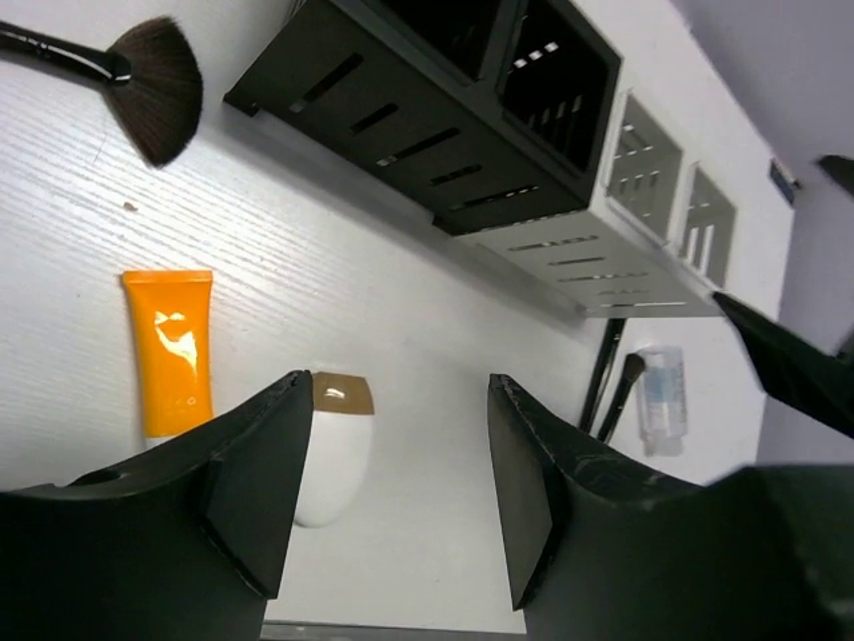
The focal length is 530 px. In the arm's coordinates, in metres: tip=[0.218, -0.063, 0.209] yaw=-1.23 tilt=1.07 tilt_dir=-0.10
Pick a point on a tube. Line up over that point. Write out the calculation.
Tube: pixel (170, 301)
Spot straight below the gripper: (206, 363)
Offset right in the picture ≈ -0.020 m
Offset up in the picture ≈ 0.035 m
Picture right, in the arm's axes = (cos(yaw), sin(yaw)) = (cos(-1.23), sin(-1.23)) = (0.334, -0.942)
Picture up, in the arm's axes = (-sin(yaw), cos(yaw)) = (0.942, 0.334)
Move = offset right × picture right + offset up × picture up = -0.020 × (0.334, -0.942) + 0.035 × (0.942, 0.334) = (0.026, 0.031) m
New position = tip + move = (0.218, -0.063) + (0.026, 0.031) = (0.244, -0.032) m
Distance to move = √(0.026² + 0.031²) = 0.040 m
Lined up before the move (within 0.02 m)? 0.040 ≥ 0.02, so no
